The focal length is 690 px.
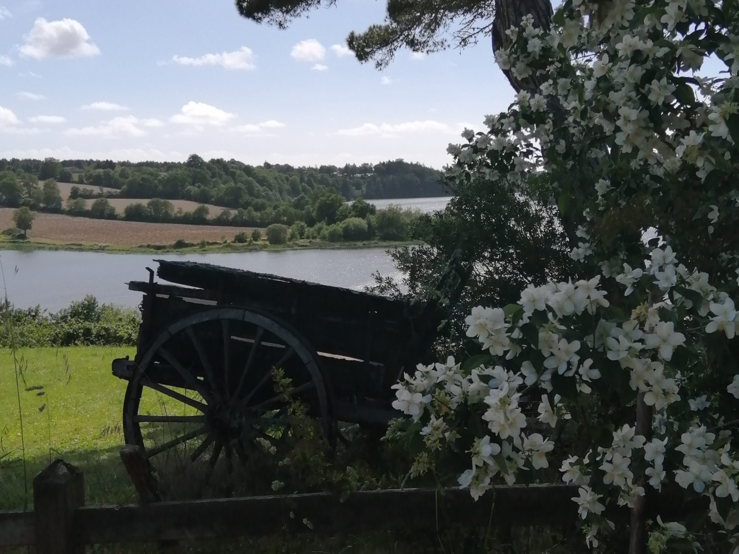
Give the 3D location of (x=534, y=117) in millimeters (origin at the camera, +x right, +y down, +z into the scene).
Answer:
(697, -671, 2901)

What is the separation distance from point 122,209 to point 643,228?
85.9 feet

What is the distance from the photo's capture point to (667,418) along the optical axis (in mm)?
2153

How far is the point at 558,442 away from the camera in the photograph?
3.55 m

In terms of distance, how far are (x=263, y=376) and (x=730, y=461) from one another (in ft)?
10.9

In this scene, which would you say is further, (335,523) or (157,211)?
(157,211)

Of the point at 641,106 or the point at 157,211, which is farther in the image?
the point at 157,211

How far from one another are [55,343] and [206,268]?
17748 mm

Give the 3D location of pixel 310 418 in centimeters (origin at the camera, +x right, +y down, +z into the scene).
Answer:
(-31, 75, 367)

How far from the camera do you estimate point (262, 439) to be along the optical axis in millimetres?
4782

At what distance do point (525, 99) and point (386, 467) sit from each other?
8.15 ft

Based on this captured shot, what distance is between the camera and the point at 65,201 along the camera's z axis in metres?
29.9

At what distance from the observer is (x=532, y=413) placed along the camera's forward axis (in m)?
3.69

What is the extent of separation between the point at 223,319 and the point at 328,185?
11621mm

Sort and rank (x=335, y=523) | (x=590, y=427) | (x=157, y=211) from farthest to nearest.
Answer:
(x=157, y=211) > (x=335, y=523) > (x=590, y=427)

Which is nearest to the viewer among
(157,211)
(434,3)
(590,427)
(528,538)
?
(590,427)

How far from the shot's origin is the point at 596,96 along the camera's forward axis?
7.26 feet

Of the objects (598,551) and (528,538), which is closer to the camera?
(598,551)

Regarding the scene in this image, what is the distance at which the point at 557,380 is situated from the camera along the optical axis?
143cm

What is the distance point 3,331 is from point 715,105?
4708mm

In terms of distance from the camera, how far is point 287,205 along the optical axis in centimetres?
1695

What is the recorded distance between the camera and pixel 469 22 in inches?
315

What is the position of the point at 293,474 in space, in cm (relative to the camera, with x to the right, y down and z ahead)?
(-36, 94, 331)
